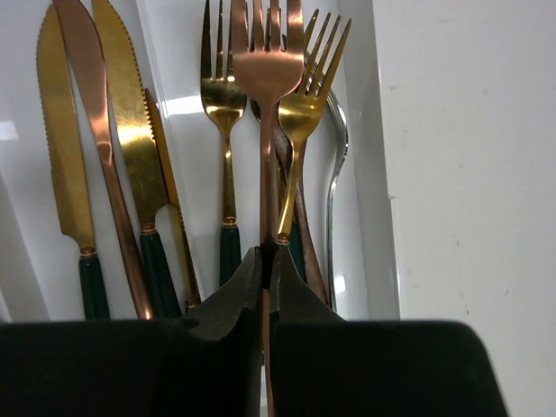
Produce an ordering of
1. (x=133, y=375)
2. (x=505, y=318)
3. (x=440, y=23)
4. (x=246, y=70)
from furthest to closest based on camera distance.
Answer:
(x=505, y=318)
(x=440, y=23)
(x=246, y=70)
(x=133, y=375)

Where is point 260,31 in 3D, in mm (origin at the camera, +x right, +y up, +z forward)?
(-7, 69, 137)

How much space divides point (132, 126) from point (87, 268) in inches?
2.92

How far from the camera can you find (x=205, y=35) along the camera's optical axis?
0.17m

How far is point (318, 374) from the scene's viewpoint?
3.1 cm

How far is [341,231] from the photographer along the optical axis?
216 millimetres

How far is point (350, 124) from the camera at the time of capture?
0.664ft

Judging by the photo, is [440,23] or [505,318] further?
[505,318]

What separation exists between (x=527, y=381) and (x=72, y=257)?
359 mm

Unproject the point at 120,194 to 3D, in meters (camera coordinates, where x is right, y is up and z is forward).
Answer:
(-0.079, 0.007, 0.178)

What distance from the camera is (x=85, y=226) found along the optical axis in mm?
176

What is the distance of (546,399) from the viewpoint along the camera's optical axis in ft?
1.01

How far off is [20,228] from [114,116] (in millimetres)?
70

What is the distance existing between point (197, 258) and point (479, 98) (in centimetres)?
20.4

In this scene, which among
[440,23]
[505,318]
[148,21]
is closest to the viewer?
[148,21]

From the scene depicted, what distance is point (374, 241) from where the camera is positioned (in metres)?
0.21

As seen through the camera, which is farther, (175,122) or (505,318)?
(505,318)

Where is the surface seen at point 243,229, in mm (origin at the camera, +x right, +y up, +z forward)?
(-19, -12, 199)

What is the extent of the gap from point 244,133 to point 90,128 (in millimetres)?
74

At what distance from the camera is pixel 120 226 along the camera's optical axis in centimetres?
18.0

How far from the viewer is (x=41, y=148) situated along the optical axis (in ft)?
0.55

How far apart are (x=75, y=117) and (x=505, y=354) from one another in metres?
0.34
